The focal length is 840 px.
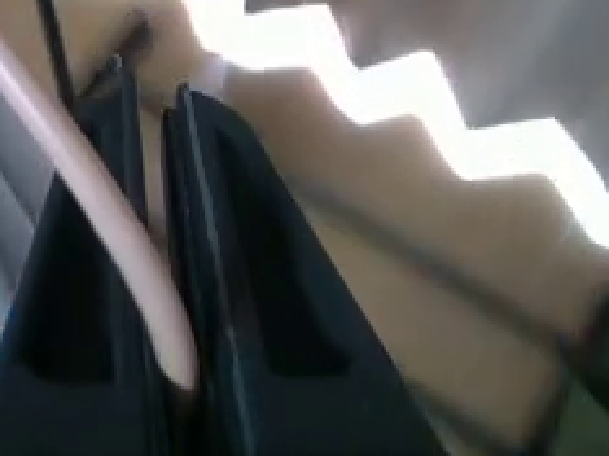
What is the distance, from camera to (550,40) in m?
0.992

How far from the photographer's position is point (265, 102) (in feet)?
3.817

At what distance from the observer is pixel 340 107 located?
116.9 cm

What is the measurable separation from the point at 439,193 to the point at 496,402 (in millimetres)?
260

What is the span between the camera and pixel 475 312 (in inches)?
42.95

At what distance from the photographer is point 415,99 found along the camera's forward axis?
117.5 cm

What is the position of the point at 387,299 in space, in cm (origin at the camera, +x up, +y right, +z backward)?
(-8.4, 9.3, -109.2)

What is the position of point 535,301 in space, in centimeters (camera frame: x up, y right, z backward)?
(-8.4, 26.0, -110.1)

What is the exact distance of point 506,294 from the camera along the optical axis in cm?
110.1

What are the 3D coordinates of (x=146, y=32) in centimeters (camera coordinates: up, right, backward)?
(28.0, -22.4, -118.3)

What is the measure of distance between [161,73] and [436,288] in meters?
0.457

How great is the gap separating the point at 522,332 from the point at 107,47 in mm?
649

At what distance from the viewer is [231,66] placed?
1.177 m

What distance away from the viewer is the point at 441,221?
1.127m

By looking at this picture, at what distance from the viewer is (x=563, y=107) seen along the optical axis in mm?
1090
